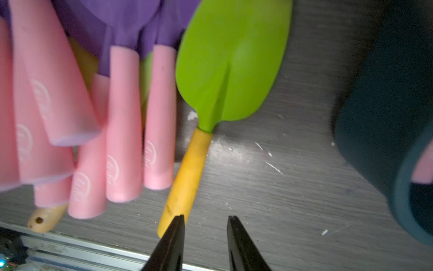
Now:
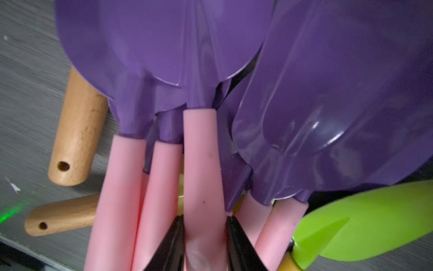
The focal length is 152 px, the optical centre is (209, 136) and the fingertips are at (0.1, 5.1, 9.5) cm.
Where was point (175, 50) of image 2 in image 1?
out of view
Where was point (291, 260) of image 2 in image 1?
[196, 128]
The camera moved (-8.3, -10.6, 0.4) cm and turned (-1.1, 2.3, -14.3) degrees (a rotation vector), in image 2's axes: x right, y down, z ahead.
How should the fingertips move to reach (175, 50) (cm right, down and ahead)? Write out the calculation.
In image 1: out of view, so can't triangulate
Depth: about 7.5 cm
Right of the camera: about -1.7 cm
Down from the camera: about -4.0 cm
Offset = (right, down, depth) - fingertips = (-1.7, -4.0, 7.5) - (0.1, 5.1, 9.5) = (-1.8, -9.1, -2.0) cm
Would the fingertips close on that exact spot? no
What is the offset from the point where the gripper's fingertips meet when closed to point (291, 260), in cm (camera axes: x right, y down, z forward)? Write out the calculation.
In image 1: (196, 128)
Lens distortion: small
Without the rotation = (196, 128) rotated by (1.1, -2.3, 14.3) degrees = (193, 121)
Disparity in y = 121 - 260 = -139 px
Pixels from centre = 121 - 136 = -15 px
Depth = (focal length * move down - pixels from centre * move ahead) / disparity = (152 * (-10.6) - (-15) * 0.4) / (-139) = (-1611.2 - (-6)) / (-139) = -1605.2 / (-139) = 11.5 cm
Right of the camera: about 6.3 cm
Down from the camera: about 8.7 cm
Offset = (right, down, depth) - fingertips = (6.3, 8.7, 11.5) - (0.1, 5.1, 9.5) = (6.2, 3.6, 2.0) cm
Would the fingertips close on that exact spot? no
